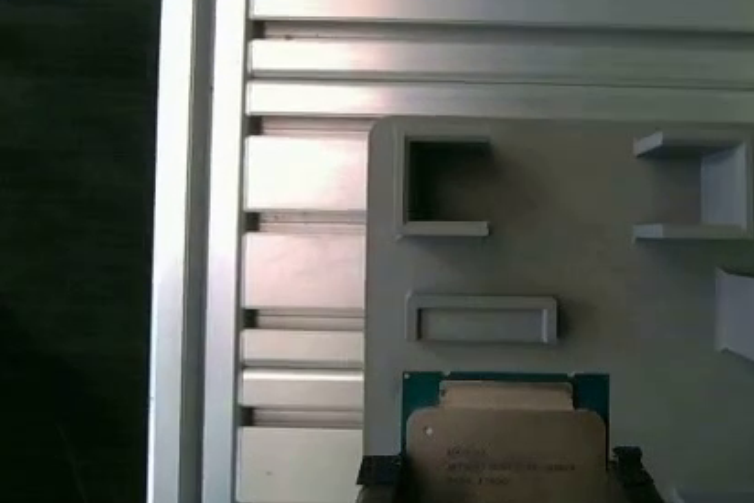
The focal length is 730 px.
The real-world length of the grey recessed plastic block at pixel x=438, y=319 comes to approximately 5.8 cm.
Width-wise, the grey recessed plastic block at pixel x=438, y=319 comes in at 1.9 cm.
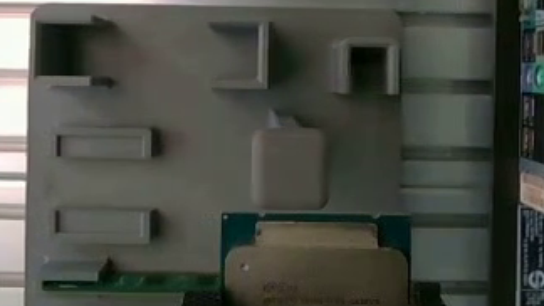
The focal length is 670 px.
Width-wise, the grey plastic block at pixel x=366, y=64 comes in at 3.5 cm.
